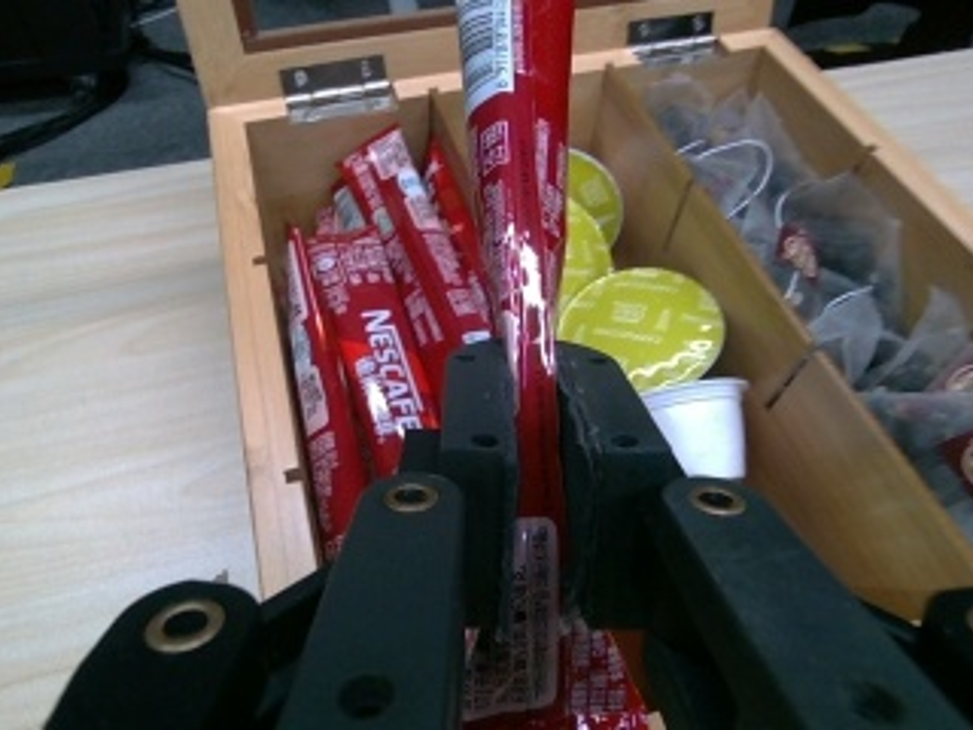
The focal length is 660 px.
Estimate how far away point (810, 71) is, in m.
0.255
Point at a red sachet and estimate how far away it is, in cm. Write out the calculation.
Position in the image: (387, 381)
Edges: (342, 360), (412, 338)
Size in the image = sqrt((412 - 342)^2 + (360 - 338)^2) = 73 px
Real size: about 2.0 cm
Distance = focal length * real size / size in the image = 660 * 2.0 / 73 = 18.1 cm
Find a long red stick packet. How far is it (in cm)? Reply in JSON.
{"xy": [335, 454], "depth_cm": 16.3}
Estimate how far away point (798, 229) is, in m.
0.224
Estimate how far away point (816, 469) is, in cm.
18.5
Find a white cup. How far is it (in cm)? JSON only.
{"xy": [697, 415], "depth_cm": 18.8}
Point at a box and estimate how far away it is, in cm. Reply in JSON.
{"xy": [849, 494], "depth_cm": 17.4}
